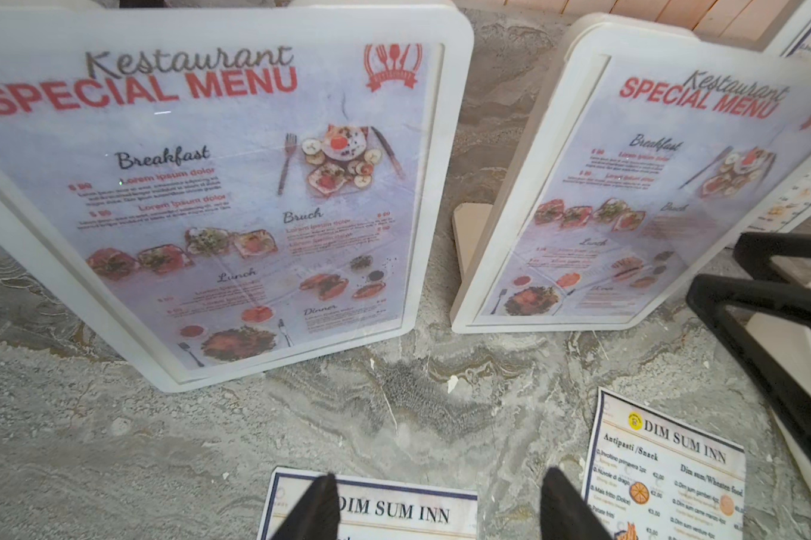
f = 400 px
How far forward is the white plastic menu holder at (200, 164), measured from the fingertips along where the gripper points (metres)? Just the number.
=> 0.078
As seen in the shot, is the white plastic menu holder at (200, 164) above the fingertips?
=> yes
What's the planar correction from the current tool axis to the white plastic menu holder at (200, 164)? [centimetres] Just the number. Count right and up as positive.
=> -8.4, 5.2
